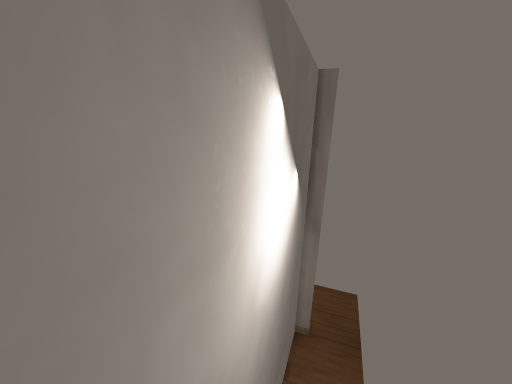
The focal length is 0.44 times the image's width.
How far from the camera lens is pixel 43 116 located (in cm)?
18.7

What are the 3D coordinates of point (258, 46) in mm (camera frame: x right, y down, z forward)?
(6, -365, 587)

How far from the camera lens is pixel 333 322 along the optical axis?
2.546 m

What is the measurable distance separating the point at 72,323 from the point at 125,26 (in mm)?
304

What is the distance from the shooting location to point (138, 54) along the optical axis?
26.2 centimetres

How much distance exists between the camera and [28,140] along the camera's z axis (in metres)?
0.180

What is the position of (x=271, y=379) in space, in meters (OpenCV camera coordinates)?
(0.093, 1.124, 1.405)

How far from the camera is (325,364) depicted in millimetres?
2102

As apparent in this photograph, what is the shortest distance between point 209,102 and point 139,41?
156 millimetres

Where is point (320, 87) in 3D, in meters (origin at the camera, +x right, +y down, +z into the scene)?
(0.480, -0.778, 1.744)

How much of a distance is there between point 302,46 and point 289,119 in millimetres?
373

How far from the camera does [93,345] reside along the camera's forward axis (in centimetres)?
25.4

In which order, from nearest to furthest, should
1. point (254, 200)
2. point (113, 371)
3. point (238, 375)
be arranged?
point (113, 371)
point (254, 200)
point (238, 375)

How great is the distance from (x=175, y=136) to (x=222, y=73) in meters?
0.183

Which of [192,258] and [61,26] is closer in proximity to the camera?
[61,26]

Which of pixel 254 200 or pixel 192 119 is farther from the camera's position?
pixel 254 200

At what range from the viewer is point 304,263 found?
218.2 centimetres

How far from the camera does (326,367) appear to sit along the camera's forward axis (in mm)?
2077

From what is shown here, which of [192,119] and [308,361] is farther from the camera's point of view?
[308,361]

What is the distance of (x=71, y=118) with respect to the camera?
20.6cm

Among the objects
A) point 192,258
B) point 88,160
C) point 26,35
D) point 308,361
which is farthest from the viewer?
point 308,361

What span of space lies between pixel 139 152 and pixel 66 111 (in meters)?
0.085

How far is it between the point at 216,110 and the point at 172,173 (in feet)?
0.535
